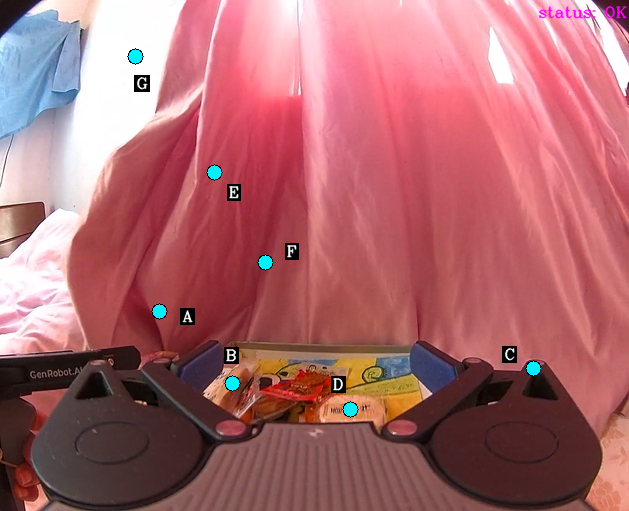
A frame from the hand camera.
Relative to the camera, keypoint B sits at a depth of thirty-five centimetres.
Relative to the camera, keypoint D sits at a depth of twenty-nine centimetres.
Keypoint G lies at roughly sixty-six centimetres from the camera.
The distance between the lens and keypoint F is fifty-four centimetres.
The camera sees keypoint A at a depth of forty-three centimetres.
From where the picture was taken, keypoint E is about forty-two centimetres away.
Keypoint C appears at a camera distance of seven centimetres.
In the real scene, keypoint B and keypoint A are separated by nineteen centimetres, point to point.
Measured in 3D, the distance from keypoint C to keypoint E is forty-six centimetres.
